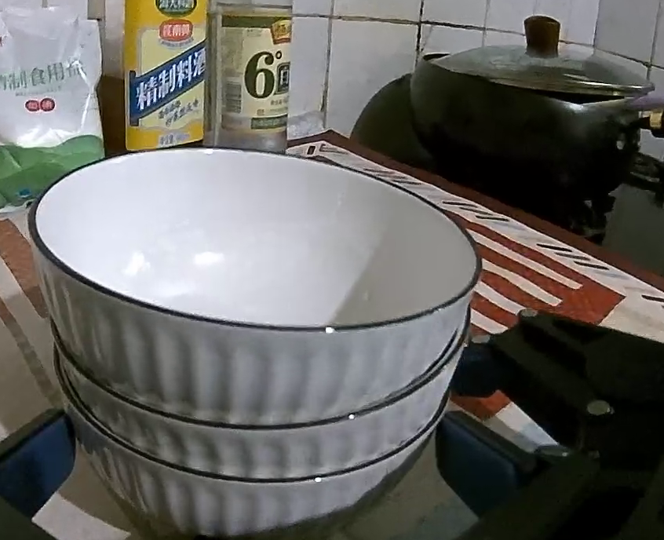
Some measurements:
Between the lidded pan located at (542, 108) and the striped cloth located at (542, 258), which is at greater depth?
The lidded pan, by depth.
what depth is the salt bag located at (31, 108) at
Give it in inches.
The salt bag located at (31, 108) sits about 14.7 in away.
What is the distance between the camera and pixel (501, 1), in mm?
Roughly 786 mm.
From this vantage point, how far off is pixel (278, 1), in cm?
It's about 45.6 cm away.
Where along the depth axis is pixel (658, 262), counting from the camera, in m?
Estimated at 0.555 m.
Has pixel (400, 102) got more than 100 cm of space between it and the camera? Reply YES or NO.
NO
